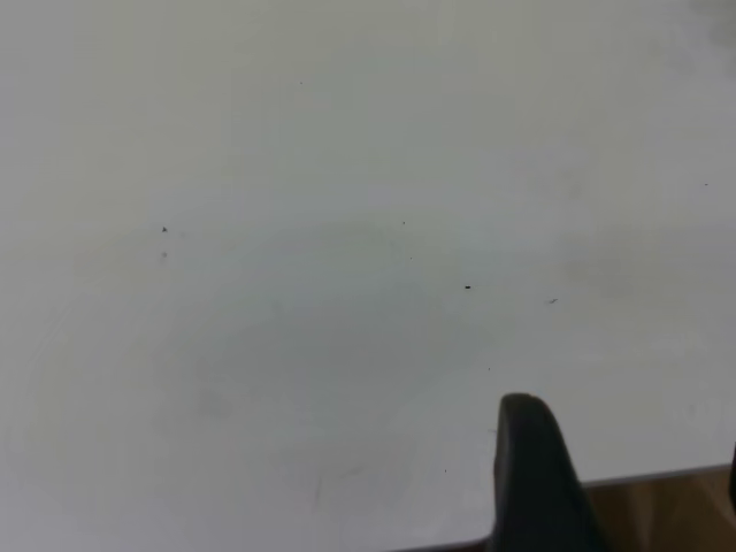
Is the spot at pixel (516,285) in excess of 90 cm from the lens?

no

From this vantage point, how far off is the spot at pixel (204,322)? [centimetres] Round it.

Close to 46 cm.

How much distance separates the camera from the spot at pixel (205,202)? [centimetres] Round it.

It's 50 cm away.

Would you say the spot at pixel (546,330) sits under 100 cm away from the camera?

yes

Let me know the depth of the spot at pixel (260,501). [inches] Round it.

Looks like 16 in.

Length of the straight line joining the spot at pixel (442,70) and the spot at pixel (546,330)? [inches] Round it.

Somewhere around 9 in.

